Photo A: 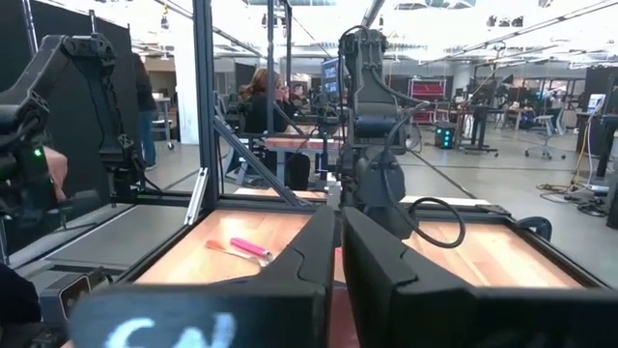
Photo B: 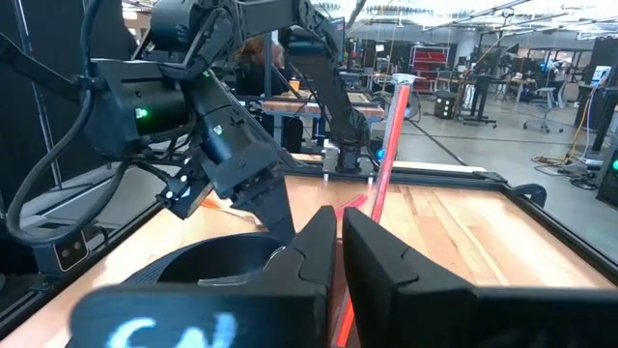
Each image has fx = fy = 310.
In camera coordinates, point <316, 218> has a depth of 0.09 meters.
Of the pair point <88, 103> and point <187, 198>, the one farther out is point <187, 198>.
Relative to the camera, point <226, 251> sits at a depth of 0.45 meters.
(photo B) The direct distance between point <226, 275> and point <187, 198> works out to 0.18 meters.
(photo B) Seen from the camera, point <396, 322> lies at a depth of 0.06 meters.
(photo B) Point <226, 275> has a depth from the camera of 0.43 meters.
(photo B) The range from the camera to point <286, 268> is 0.06 meters.
